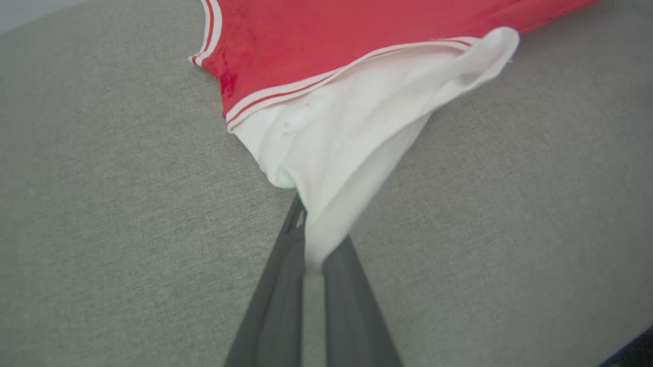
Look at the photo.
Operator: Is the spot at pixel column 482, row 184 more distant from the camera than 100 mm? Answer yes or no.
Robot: Yes.
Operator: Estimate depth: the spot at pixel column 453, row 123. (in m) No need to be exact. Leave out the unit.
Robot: 0.18
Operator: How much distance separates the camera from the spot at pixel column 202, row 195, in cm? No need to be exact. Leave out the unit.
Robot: 16
